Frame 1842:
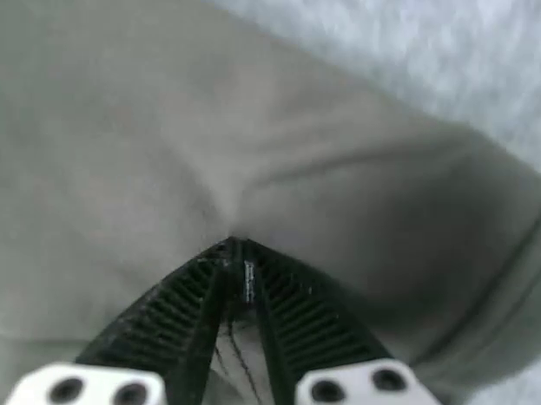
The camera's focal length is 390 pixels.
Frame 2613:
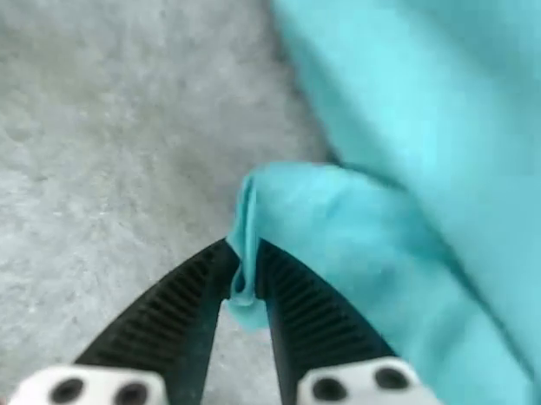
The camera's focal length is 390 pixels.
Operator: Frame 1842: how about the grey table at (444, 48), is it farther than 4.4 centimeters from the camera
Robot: Yes
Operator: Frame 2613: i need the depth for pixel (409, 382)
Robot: 7.6 centimeters
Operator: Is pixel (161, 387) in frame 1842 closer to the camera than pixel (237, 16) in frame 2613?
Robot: Yes
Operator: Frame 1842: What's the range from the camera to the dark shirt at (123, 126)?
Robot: 11.6 centimeters
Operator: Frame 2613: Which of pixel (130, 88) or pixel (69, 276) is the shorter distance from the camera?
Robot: Pixel (130, 88)
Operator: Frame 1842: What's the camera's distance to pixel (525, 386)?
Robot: 16.2 centimeters
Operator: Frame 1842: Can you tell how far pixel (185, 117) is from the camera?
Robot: 11.4 centimeters
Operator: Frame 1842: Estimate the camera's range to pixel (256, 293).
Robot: 11.4 centimeters
